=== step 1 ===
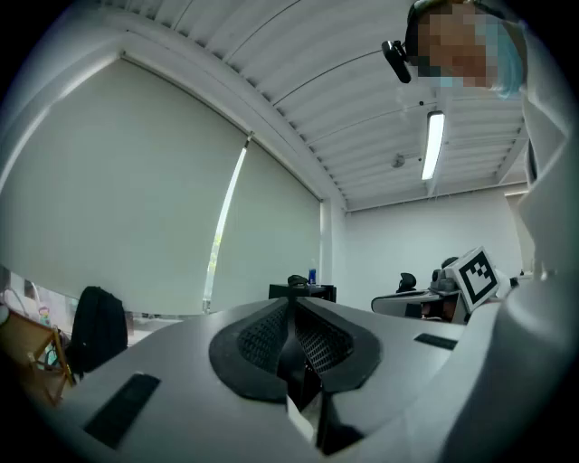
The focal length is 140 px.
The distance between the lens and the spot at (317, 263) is 2242 mm.
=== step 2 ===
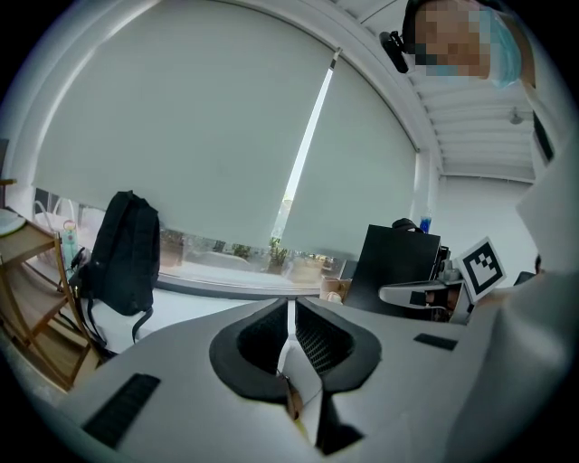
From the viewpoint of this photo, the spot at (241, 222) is 655 mm away.
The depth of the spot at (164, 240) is 660 mm.
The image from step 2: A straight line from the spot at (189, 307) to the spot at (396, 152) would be 2226 mm long.
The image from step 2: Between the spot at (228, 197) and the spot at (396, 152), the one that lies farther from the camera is the spot at (396, 152).
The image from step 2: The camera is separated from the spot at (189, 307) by 532 mm.
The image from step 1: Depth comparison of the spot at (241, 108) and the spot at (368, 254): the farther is the spot at (368, 254).
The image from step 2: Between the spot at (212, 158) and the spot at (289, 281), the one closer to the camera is the spot at (212, 158).
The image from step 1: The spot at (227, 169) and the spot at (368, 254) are 3113 mm apart.
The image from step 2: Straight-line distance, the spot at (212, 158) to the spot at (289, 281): 1073 mm.
